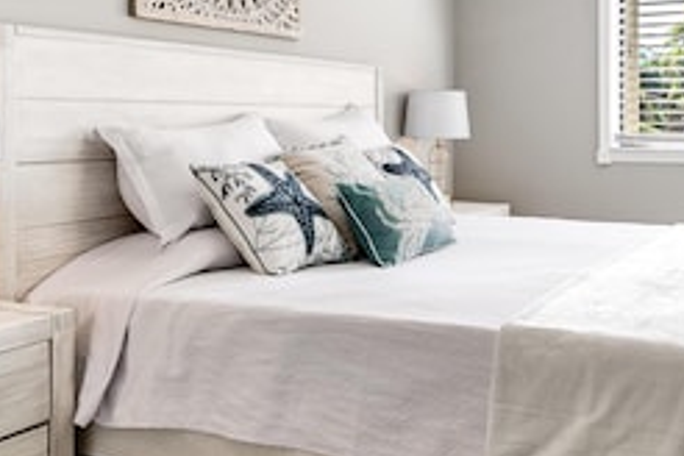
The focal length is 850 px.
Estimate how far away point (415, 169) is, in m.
3.12
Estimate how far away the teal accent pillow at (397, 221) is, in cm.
262.1
